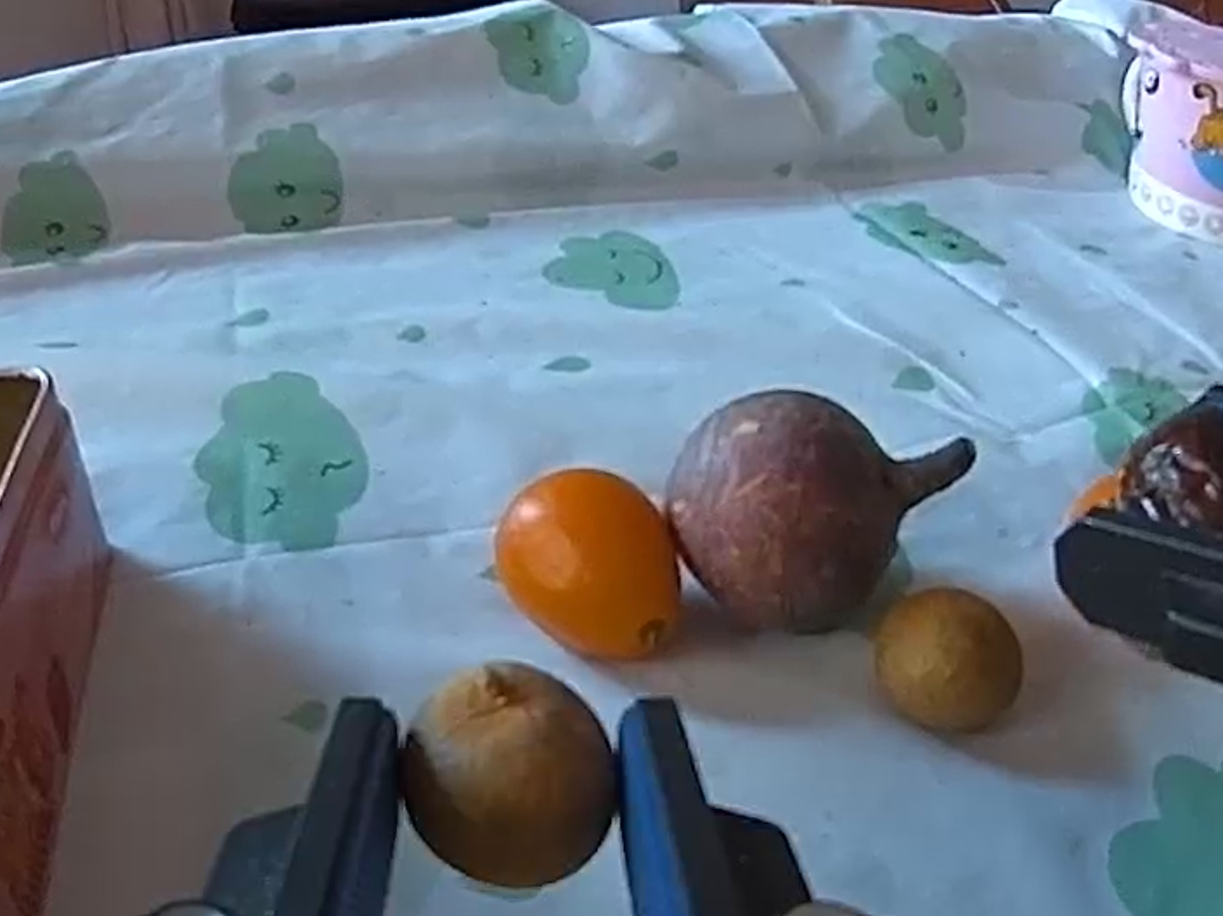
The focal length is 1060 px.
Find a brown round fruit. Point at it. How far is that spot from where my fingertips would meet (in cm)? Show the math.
Where the fingertips would meet: at (503, 740), depth ≈ 13.1 cm
Brown round fruit: at (501, 752), depth ≈ 11.1 cm
Ahead = object depth - fingertip depth = 11.1 - 13.1 = -2.0 cm
Right of the fingertips ≈ 0.0 cm
Down from the fingertips ≈ -0.4 cm
Total distance = √(ahead² + right² + down²) = √((-2.0)² + 0.0² + (-0.4)²) = 2.0 cm
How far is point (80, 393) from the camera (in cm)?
28.9
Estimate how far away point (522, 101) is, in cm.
41.1
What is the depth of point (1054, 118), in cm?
44.8
